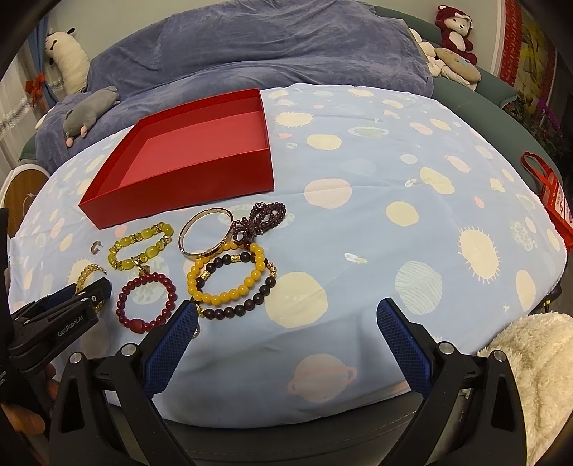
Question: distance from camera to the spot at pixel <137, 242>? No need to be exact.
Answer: 20 cm

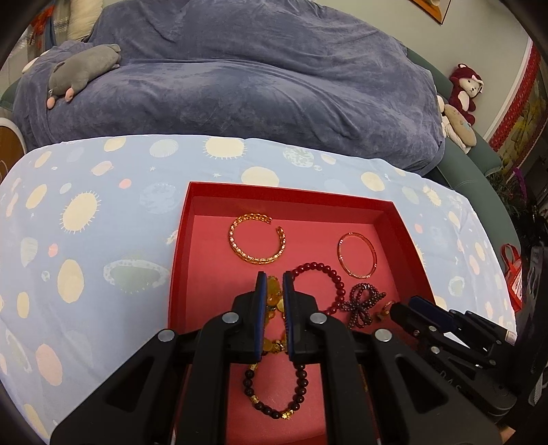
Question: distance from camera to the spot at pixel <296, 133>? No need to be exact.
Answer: 72 cm

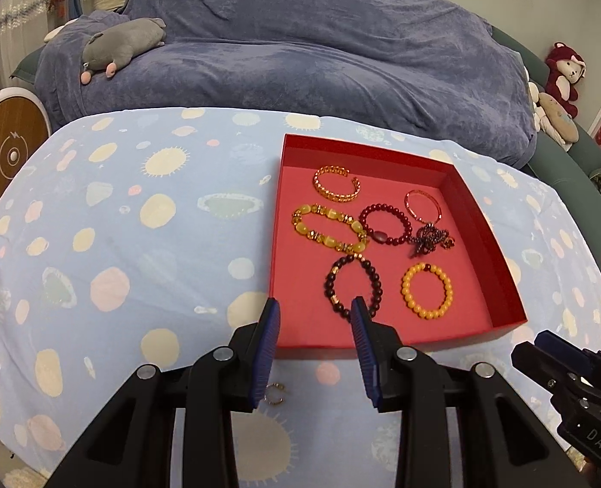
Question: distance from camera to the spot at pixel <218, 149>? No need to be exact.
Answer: 34 cm

